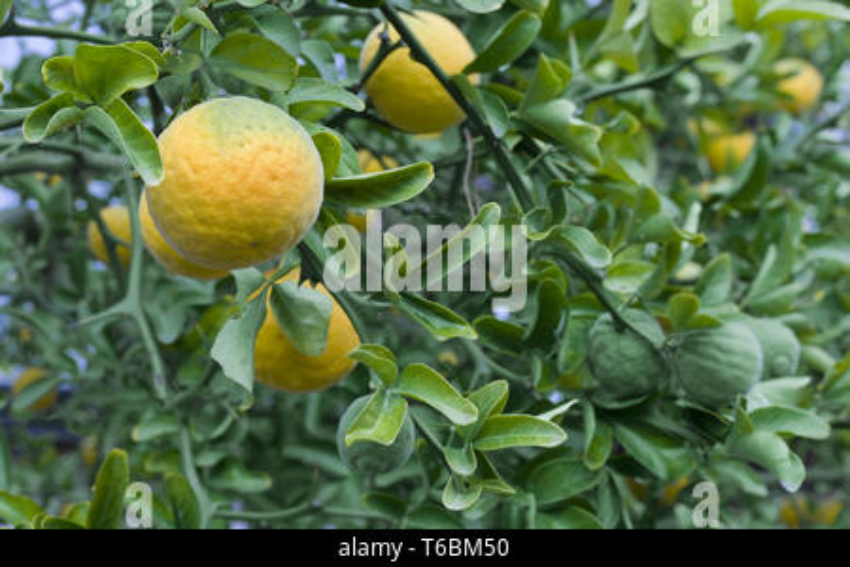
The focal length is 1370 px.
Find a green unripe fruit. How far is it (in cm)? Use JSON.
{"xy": [628, 356], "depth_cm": 47.8}
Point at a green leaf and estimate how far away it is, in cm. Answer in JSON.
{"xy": [240, 333], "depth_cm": 40.4}
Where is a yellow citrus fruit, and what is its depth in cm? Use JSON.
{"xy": [237, 184], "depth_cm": 37.2}
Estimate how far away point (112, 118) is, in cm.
37.4
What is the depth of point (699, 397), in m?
0.481
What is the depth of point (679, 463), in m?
0.484
